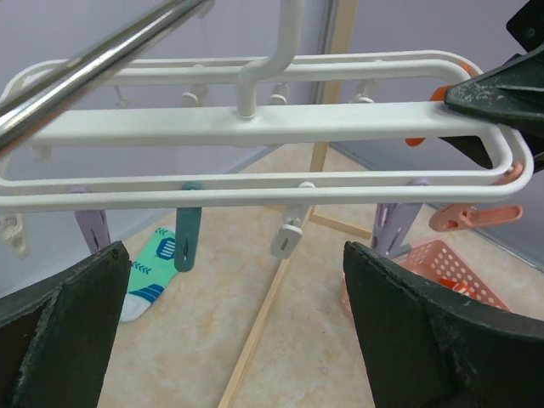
[request] If you reflected this image in a mirror held along its bottom edge, would the reflection show the purple clip located at (90, 218) to the right or left of the teal clip located at (188, 214)?
[reply] left
[request] When the gripper slides sideways to push the purple clip located at (90, 218), which side of the gripper trails, left or right, from the camera's view?
[reply] right
